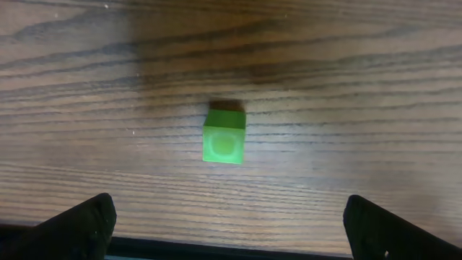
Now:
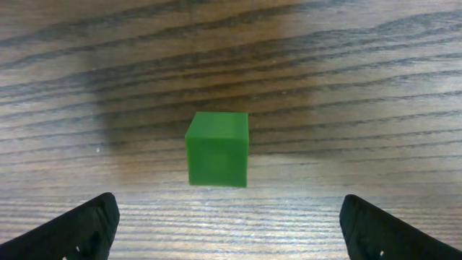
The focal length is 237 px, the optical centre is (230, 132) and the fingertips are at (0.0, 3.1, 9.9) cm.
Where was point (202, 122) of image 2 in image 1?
[213, 117]
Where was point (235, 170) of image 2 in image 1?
[235, 152]
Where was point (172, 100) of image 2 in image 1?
[192, 100]
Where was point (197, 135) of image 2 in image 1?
[210, 126]
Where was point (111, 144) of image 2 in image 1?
[144, 129]
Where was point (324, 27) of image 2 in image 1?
[300, 57]
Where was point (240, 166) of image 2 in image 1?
[238, 149]
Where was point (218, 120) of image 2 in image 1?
[224, 117]
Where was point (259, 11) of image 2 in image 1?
[258, 44]
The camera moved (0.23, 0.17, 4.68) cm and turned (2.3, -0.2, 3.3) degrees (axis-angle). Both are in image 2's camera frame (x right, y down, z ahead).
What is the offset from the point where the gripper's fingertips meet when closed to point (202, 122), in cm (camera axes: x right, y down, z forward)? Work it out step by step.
In image 1: (213, 117)
Lens distortion: small, but the shift is too small to rely on once the turn is undone
Estimated depth ≈ 10.7 cm
Right of the camera = (x - centre x) × depth / focal length = (202 - 230) × 10.7 / 237 = -1.3 cm
Down from the camera = (y - centre y) × depth / focal length = (122 - 132) × 10.7 / 237 = -0.5 cm
Offset = (right, down, depth) - fingertips = (-1.3, -0.5, 10.7) - (0.0, 3.1, 9.9) = (-1.3, -3.6, 0.8) cm
Between the fingers? no
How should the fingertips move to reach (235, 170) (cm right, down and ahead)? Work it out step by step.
In image 1: (235, 152)
Lens distortion: small
With the camera's turn undone = (235, 152) rotated by (-2.3, 0.2, -3.3) degrees = (237, 161)
Disparity in y = 161 - 170 = -9 px, too small to triangulate
Estimated depth ≈ 10.0 cm
Right of the camera = (x - centre x) × depth / focal length = (235 - 230) × 10.0 / 237 = 0.2 cm
Down from the camera = (y - centre y) × depth / focal length = (170 - 132) × 10.0 / 237 = 1.6 cm
Offset = (right, down, depth) - fingertips = (0.2, 1.6, 10.0) - (0.0, 3.1, 9.9) = (0.2, -1.5, 0.1) cm
Between the fingers? maybe
